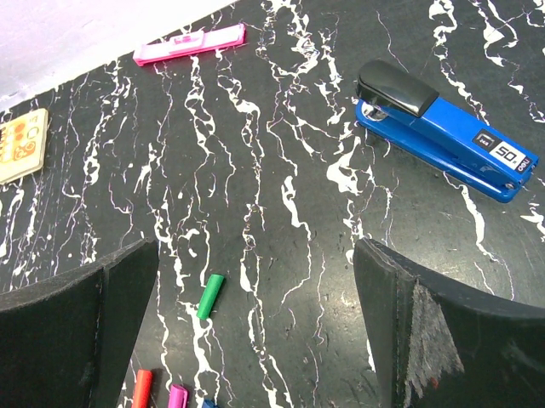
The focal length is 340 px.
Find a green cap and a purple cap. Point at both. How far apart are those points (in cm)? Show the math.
Green cap: at (216, 280), depth ≈ 30.3 cm
Purple cap: at (179, 393), depth ≈ 28.1 cm
Difference across the image ≈ 9.6 cm
Depth difference = 30.3 − 28.1 = 2.2 cm
Total distance = √(difference across the image² + depth difference²) = √(9.6² + 2.2²) = 9.8 cm
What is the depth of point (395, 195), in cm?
28.5
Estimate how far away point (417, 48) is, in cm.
32.4
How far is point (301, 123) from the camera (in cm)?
34.0
